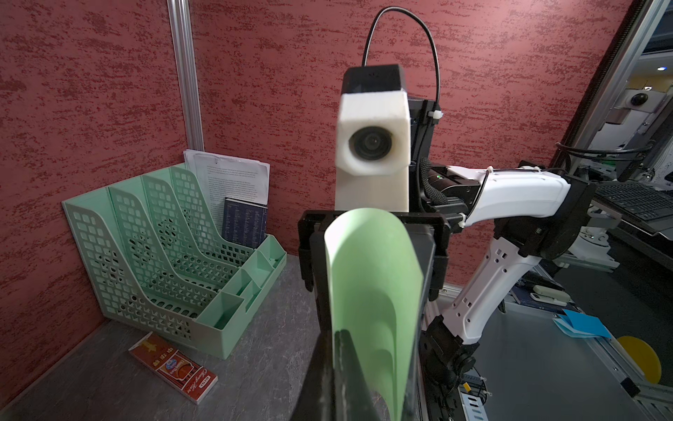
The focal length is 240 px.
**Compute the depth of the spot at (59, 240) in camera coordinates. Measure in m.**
It's roughly 0.446 m from the lens.

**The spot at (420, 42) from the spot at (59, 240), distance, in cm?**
Around 84.9 cm, point to point.

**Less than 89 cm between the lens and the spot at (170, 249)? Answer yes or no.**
yes

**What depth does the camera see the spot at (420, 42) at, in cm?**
The depth is 56.0 cm.

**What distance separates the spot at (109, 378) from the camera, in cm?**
45.0 cm or so.

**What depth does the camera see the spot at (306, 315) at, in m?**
About 0.629 m.

